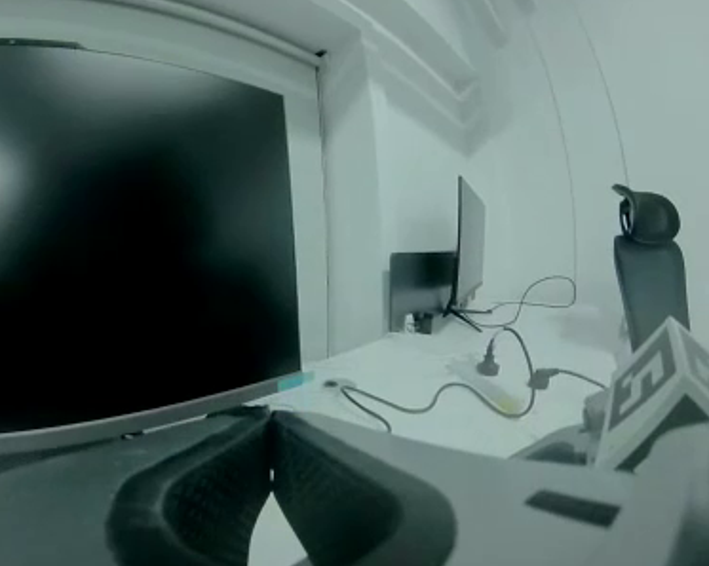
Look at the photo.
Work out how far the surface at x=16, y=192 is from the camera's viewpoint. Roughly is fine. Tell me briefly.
Estimated at 97 mm.
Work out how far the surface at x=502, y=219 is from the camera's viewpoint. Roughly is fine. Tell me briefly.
Estimated at 1593 mm.
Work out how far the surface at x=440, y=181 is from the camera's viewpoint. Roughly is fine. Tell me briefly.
Estimated at 1284 mm.
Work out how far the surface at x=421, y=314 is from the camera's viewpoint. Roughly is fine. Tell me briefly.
Estimated at 953 mm.
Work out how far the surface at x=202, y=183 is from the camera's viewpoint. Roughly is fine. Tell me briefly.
Estimated at 205 mm.
